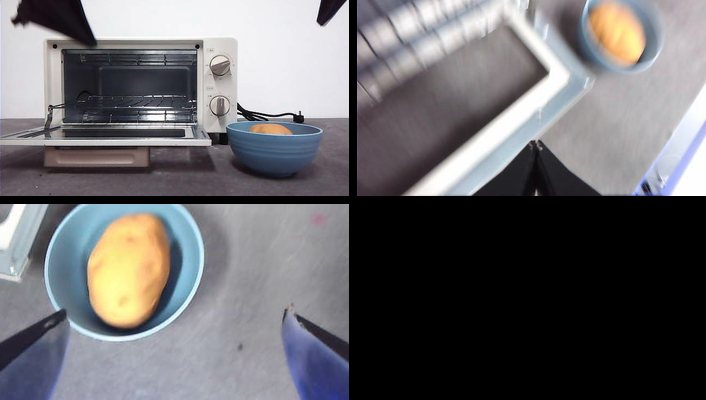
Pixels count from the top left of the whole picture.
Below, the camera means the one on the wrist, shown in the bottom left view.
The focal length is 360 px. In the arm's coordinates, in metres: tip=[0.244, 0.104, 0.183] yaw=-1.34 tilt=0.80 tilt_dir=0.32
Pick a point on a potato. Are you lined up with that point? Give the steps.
Potato: at (130, 268)
Going straight down, the gripper lands at: (194, 370)
Offset right in the image ≈ -0.043 m
Offset up in the image ≈ 0.066 m
Image right, in the arm's axes = (cos(yaw), sin(yaw)) = (cos(-1.34), sin(-1.34)) = (0.229, -0.973)
Image up, in the arm's axes = (-sin(yaw), cos(yaw)) = (0.973, 0.229)
Move = offset right × image right + offset up × image up = -0.043 × (0.229, -0.973) + 0.066 × (0.973, 0.229) = (0.054, 0.057) m
New position = tip + move = (0.244, 0.104) + (0.054, 0.057) = (0.298, 0.161) m
Distance to move = √(0.054² + 0.057²) = 0.079 m
Lined up (within 0.02 m)? 0.079 ≥ 0.02, so no
